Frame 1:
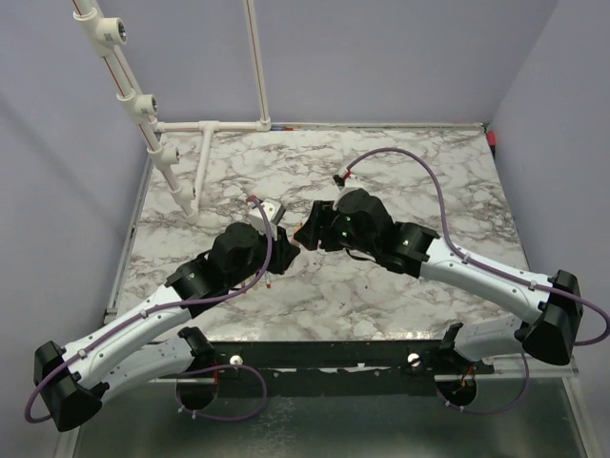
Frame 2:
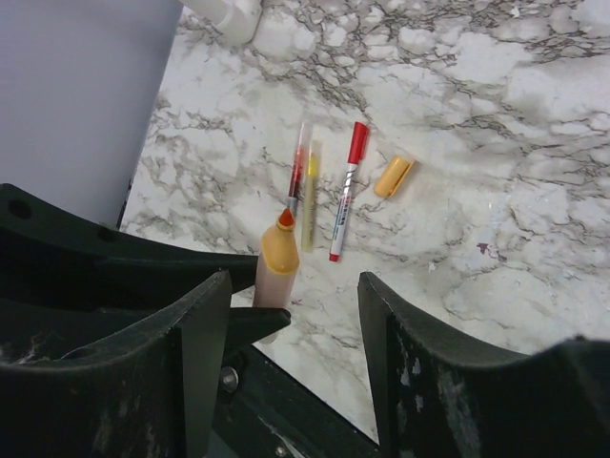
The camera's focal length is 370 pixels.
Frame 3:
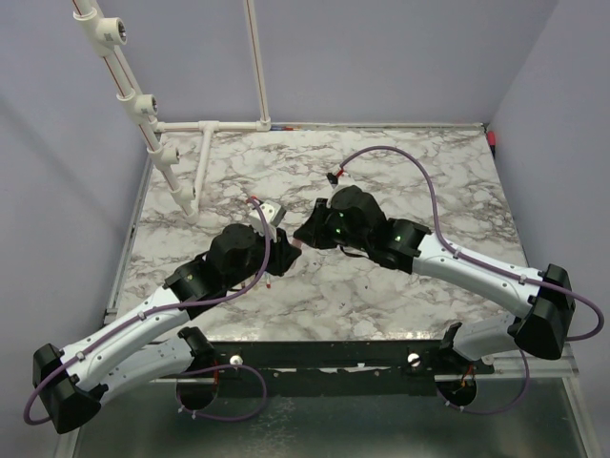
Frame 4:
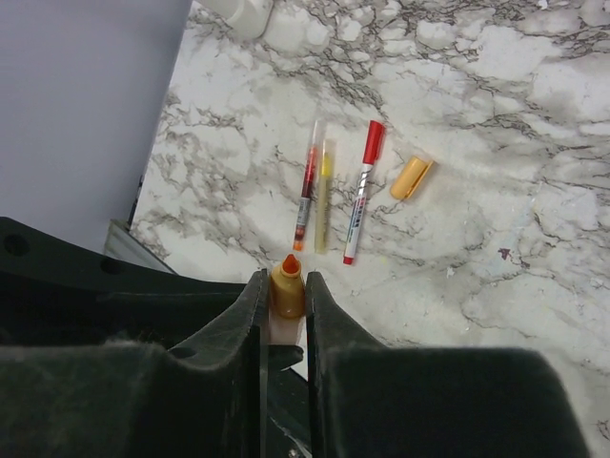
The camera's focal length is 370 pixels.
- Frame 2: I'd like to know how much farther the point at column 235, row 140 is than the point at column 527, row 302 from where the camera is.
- roughly 18.7 centimeters
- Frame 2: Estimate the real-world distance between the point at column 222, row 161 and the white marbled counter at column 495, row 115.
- roughly 32.5 centimeters
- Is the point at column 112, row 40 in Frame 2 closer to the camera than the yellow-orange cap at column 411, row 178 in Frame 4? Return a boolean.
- false
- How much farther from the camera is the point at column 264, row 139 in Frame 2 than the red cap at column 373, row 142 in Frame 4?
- 9.4 centimeters
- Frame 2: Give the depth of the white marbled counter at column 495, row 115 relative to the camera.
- roughly 31.0 centimeters
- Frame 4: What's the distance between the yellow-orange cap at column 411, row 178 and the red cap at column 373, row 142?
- roughly 5.7 centimeters
